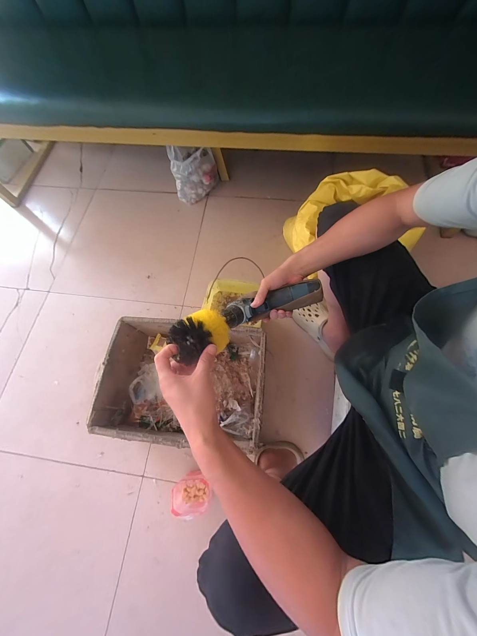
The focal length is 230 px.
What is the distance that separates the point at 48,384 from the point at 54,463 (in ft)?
0.879

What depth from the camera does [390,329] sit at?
465 millimetres

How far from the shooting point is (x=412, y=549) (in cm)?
32.1

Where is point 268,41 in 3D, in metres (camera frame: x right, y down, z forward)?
(0.112, -1.041, 0.877)

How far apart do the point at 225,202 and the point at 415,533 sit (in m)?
1.160

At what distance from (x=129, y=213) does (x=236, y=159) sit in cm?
56.0

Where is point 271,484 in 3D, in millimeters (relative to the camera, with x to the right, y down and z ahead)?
(43, 212, 297)

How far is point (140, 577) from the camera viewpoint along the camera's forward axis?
0.645 metres

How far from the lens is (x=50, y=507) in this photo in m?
0.715

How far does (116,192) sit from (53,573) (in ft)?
4.712

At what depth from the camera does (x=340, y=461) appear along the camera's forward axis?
40.0 centimetres

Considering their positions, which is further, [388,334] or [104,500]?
[104,500]

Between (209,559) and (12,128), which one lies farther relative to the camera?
(12,128)

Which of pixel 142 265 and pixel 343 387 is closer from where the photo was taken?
pixel 343 387

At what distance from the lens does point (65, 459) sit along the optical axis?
0.759 meters

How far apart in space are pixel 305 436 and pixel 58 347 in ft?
3.170

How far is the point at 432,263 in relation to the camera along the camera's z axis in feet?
3.005

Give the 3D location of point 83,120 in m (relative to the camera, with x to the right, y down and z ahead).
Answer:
(-0.490, -0.623, 0.735)

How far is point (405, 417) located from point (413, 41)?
1334 millimetres

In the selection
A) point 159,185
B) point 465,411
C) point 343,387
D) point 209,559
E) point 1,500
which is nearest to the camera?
point 465,411

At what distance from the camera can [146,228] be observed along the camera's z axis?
108.9 centimetres

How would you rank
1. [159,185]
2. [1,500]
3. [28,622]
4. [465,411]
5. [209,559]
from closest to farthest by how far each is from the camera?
[465,411]
[209,559]
[28,622]
[1,500]
[159,185]

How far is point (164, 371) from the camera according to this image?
13.27 inches
